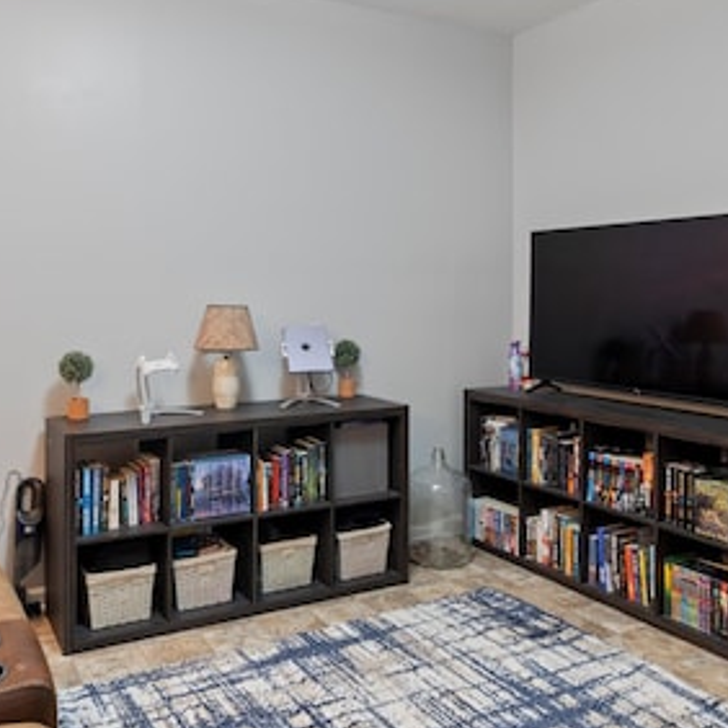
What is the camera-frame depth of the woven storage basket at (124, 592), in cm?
279.1
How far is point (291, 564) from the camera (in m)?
3.124
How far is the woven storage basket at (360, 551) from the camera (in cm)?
325.1
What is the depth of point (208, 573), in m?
2.951
